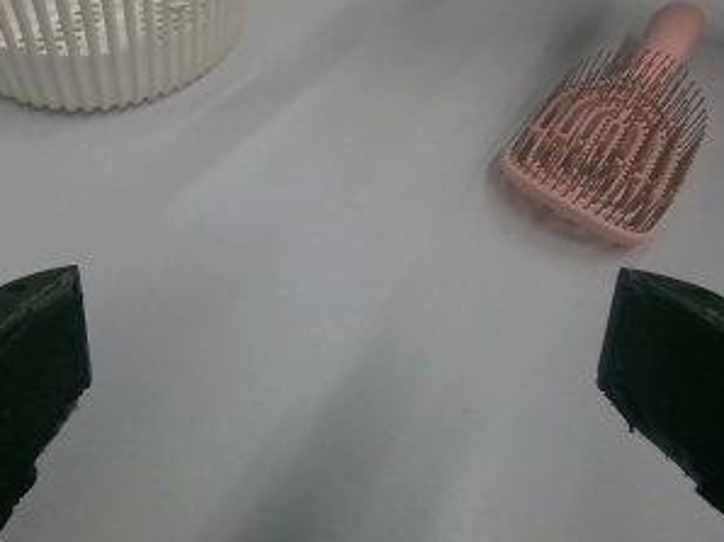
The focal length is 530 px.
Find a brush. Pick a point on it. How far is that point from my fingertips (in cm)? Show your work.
Where the fingertips would meet: pixel (341, 285), depth: about 11.4 cm
Brush: pixel (613, 142), depth: about 25.1 cm
Ahead = object depth - fingertip depth = 25.1 - 11.4 = 13.7 cm
Right of the fingertips: about 14.2 cm
Down from the fingertips: about -5.9 cm
Total distance = sqrt(ahead^2 + right^2 + down^2) = sqrt(13.7^2 + 14.2^2 + (-5.9)^2) = 20.6 cm
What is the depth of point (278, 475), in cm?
15.7
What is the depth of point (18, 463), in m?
0.070
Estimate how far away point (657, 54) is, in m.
0.292
